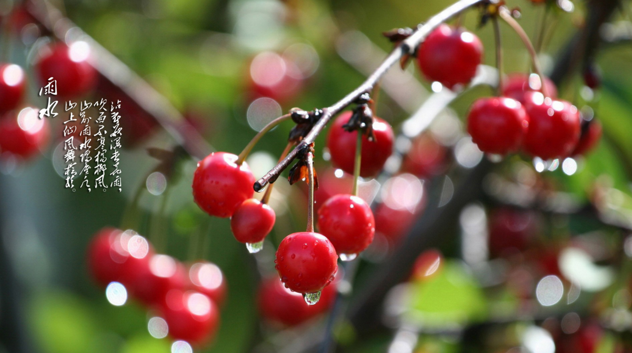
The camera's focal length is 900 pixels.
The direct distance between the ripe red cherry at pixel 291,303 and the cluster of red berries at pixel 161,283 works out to 32 millimeters.
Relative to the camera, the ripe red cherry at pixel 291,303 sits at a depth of 214 millimeters.
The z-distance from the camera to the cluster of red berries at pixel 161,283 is 203 millimeters.
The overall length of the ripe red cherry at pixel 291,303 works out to 18 millimeters.
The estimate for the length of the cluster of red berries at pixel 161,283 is 34 millimeters.
